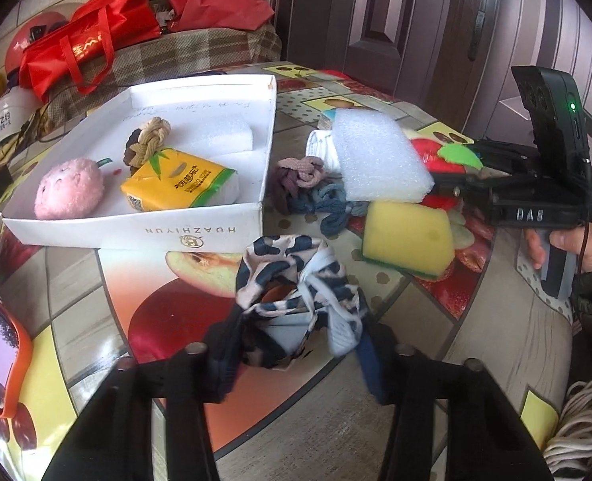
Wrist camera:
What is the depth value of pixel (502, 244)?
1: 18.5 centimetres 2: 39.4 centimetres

1

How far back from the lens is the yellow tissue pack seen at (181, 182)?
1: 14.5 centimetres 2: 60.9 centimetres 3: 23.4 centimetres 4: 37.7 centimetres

1

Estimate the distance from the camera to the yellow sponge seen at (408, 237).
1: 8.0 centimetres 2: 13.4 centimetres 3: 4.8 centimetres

2

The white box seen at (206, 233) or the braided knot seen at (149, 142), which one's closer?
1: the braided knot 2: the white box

2

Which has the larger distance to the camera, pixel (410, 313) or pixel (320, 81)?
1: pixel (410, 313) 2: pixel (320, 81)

2

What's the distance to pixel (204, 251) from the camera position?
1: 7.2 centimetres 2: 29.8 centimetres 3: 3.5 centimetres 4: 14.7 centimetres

4

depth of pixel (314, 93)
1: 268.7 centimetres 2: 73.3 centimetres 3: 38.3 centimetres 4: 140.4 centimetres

3

